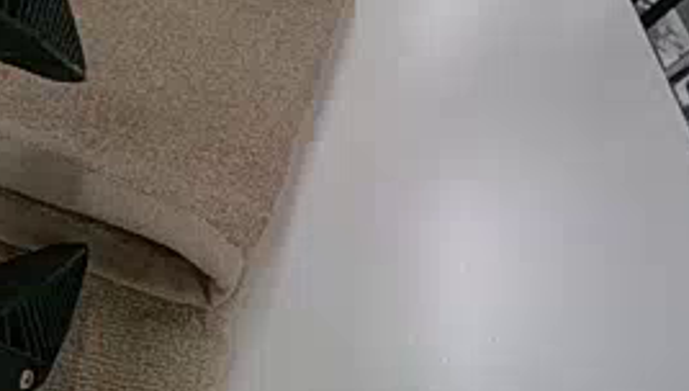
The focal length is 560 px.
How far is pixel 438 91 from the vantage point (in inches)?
14.52

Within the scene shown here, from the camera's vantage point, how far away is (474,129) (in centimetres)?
36.5

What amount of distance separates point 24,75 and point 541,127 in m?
0.330

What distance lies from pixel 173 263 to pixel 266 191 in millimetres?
54

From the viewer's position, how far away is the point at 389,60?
0.361 meters

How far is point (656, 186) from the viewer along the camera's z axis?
1.439 feet

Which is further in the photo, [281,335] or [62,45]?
[281,335]

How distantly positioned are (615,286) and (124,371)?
284 mm

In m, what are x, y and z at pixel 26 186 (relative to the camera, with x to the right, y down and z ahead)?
(-0.114, -0.003, 0.190)

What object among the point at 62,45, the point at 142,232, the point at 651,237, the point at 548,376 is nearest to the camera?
the point at 62,45

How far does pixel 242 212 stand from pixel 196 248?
3.3 cm

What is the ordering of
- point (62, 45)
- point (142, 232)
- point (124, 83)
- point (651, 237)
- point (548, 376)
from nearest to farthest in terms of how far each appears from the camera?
point (62, 45)
point (142, 232)
point (124, 83)
point (548, 376)
point (651, 237)

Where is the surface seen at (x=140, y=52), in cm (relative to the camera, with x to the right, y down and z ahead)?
(-9.7, -6.7, 25.2)

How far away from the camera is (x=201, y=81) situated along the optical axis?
0.259 m

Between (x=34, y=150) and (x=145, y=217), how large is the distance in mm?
49

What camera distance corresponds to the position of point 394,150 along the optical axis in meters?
0.316

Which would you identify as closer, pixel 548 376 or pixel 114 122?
pixel 114 122

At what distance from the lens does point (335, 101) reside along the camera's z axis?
314mm

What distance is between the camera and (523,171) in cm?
36.6

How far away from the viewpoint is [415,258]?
0.923ft

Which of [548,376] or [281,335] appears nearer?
[281,335]

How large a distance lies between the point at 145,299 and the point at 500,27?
1.232 feet

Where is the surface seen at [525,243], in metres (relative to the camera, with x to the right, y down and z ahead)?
(0.101, 0.026, 0.329)
